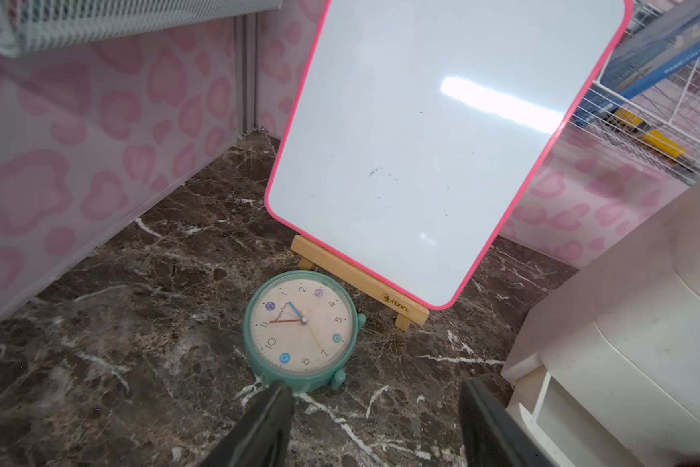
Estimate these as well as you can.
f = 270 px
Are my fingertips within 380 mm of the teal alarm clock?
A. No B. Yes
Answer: B.
